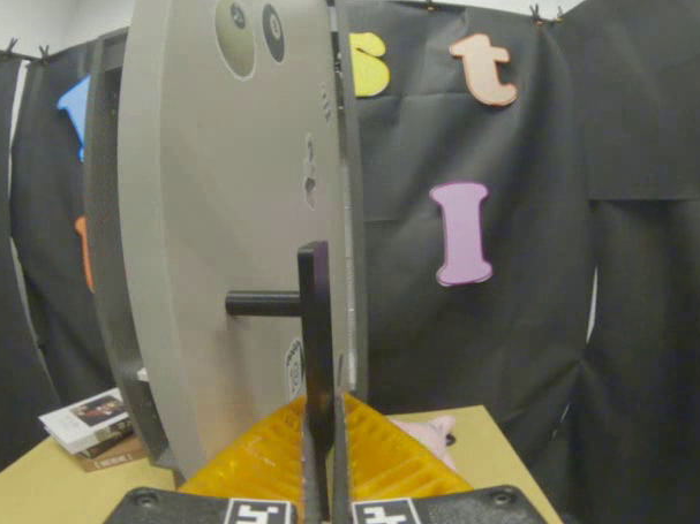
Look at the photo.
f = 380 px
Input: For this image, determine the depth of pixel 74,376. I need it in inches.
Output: The camera is 37.0 in from pixel 74,376.
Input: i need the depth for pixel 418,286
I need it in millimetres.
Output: 913 mm or so.
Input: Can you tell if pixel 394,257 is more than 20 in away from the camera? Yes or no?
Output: yes
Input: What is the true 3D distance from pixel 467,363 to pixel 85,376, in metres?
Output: Roughly 1.159 m.
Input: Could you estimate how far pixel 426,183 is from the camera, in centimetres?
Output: It's 88.8 cm away.
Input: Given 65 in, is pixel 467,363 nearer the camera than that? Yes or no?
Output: yes
